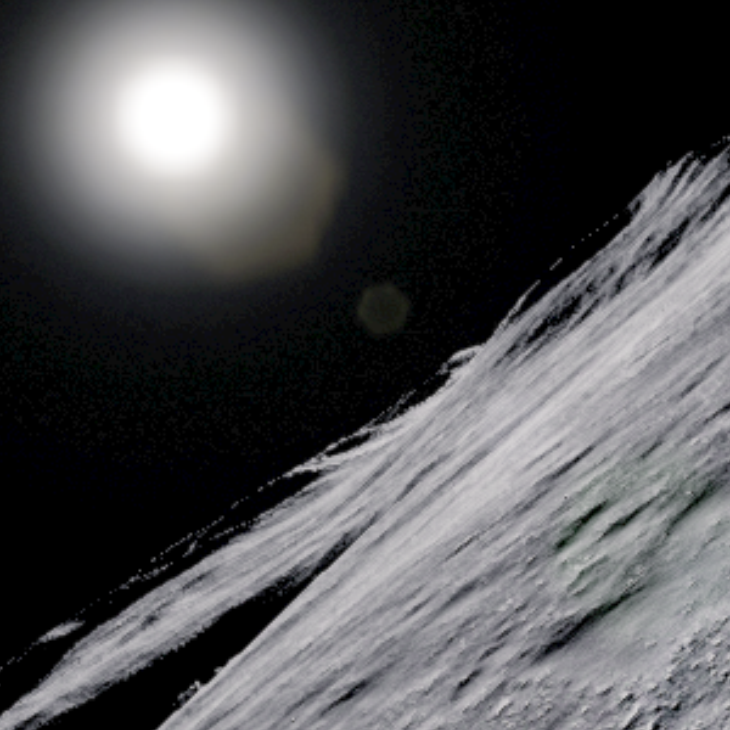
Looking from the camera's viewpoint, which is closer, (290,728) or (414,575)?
(290,728)

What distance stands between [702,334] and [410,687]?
976cm

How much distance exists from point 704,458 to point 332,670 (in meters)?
6.28

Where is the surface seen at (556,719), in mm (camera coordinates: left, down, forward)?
(-1304, 2379, 5124)

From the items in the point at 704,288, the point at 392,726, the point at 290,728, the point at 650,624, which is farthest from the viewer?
the point at 704,288

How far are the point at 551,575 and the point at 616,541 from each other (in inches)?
34.4

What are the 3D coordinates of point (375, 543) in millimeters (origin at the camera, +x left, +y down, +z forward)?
(-1146, 13341, 58036)

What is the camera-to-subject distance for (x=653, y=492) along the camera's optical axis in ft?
26.0

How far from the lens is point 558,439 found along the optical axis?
626 inches

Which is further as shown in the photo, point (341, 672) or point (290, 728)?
point (341, 672)

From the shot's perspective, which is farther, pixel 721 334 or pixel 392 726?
pixel 721 334

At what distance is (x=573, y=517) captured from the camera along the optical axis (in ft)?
30.6

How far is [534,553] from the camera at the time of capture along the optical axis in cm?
914

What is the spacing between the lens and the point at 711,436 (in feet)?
26.9

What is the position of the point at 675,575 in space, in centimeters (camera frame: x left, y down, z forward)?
(-240, 162, 575)

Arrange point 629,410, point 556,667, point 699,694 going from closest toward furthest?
point 699,694 < point 556,667 < point 629,410

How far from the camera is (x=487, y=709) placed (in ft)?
19.9

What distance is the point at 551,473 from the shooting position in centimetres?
1288

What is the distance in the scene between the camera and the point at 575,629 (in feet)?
20.4

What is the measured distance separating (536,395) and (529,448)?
5194 centimetres

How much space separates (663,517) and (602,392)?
10957 mm

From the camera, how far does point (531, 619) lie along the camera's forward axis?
23.6 feet

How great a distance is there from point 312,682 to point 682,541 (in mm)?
6933
